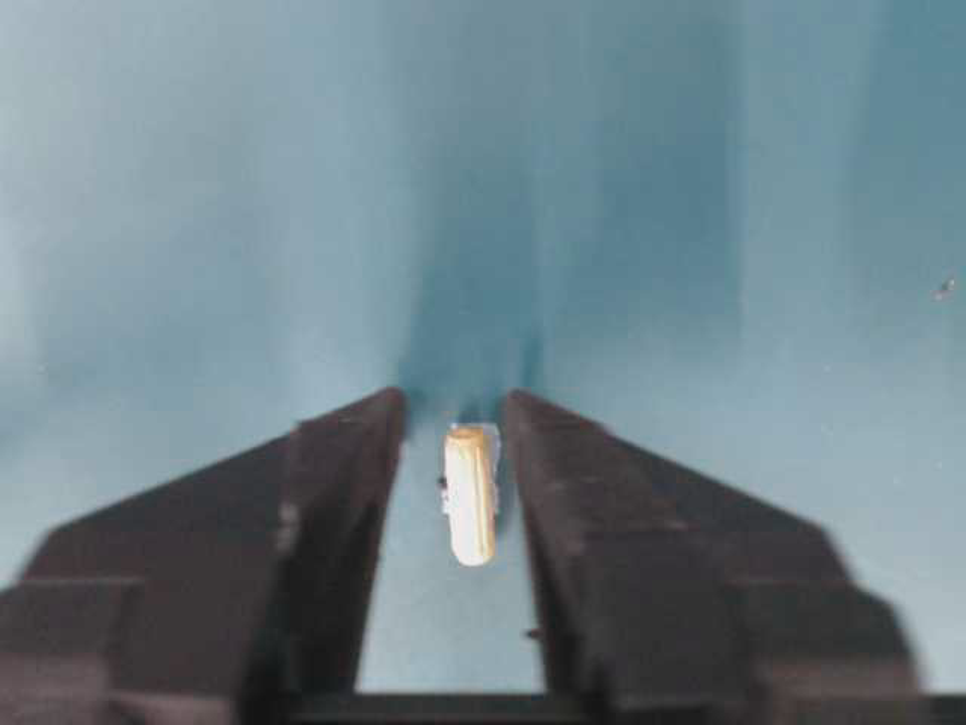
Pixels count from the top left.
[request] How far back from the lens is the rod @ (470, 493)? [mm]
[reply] about 142 mm
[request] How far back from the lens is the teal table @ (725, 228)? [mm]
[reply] about 142 mm
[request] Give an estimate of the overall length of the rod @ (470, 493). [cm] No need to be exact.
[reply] about 2 cm
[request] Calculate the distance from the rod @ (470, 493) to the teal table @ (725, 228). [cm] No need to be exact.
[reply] about 5 cm
